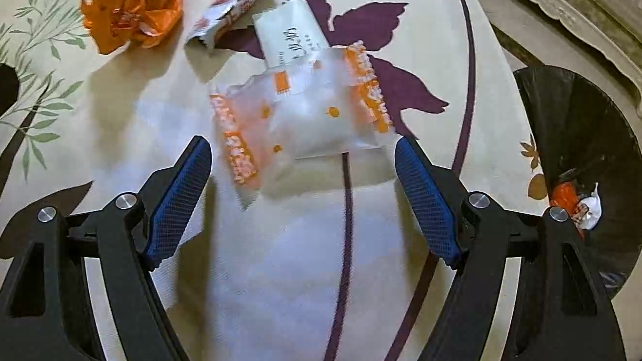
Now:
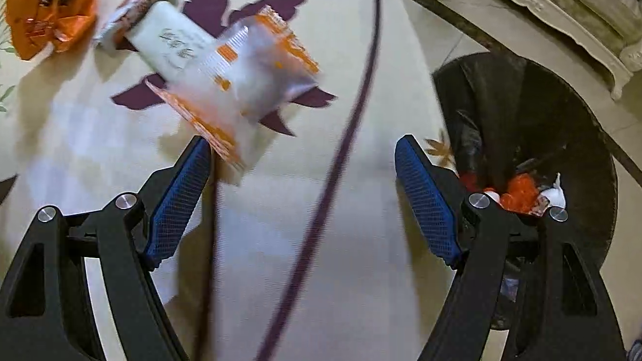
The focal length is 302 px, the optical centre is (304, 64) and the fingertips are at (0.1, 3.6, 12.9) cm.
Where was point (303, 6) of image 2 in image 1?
[402, 16]
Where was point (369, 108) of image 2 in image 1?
[474, 115]
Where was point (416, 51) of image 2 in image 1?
[504, 64]
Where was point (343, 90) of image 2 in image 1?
[453, 98]
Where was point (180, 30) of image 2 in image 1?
[304, 31]
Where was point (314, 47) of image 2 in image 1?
[419, 57]
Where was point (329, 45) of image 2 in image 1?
[432, 55]
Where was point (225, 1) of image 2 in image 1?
[327, 5]
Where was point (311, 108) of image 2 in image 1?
[428, 113]
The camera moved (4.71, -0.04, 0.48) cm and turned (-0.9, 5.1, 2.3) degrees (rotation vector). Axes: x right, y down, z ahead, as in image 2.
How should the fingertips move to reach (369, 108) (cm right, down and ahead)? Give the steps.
Match in image 1: (474, 115)
Lens distortion: too large to triangulate
Estimated depth ≈ 14.1 cm
Right of the camera = (x - centre x) × depth / focal length = (369 - 304) × 14.1 / 302 = 3.0 cm
Down from the camera = (y - centre y) × depth / focal length = (108 - 64) × 14.1 / 302 = 2.1 cm
From the fingertips = (right, down, depth) - fingertips = (3.0, 2.1, 14.1) - (0.1, 3.6, 12.9) = (2.9, -1.5, 1.2) cm
Would the fingertips close on that exact spot? no
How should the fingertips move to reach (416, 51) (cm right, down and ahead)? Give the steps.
Match in image 1: (504, 64)
Lens distortion: too large to triangulate
Estimated depth ≈ 16.7 cm
Right of the camera ≈ 6.5 cm
Down from the camera ≈ -0.7 cm
From the fingertips = (right, down, depth) - fingertips = (6.5, -0.7, 16.7) - (0.1, 3.6, 12.9) = (6.4, -4.3, 3.8) cm
Would the fingertips close on that exact spot? no
